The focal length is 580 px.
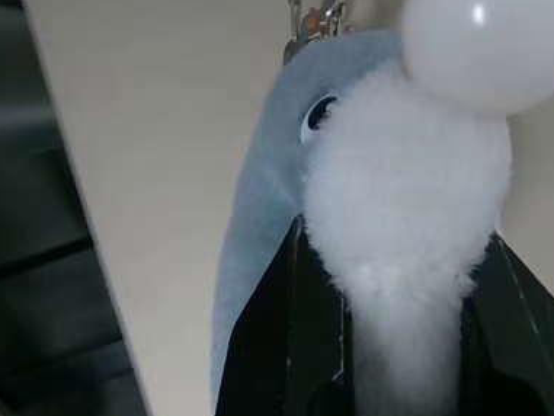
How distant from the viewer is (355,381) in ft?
0.218

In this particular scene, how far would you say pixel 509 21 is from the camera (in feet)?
0.204

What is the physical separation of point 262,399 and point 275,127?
0.057m

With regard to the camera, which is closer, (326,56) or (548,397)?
(548,397)

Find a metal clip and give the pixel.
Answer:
(320, 8)

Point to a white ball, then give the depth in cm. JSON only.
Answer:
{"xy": [493, 19], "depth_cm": 6.1}

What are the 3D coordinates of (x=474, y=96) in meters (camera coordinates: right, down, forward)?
(0.023, -0.013, 0.064)

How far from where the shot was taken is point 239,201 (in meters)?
0.117

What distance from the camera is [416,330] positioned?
0.066 m

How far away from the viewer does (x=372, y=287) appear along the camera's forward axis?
0.067 meters

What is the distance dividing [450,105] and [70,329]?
2.753ft

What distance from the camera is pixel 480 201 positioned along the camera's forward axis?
6.7cm

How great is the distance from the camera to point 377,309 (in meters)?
0.066

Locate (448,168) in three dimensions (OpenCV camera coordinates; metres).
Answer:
(0.020, -0.005, 0.066)

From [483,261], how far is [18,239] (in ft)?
2.780

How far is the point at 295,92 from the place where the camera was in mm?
97
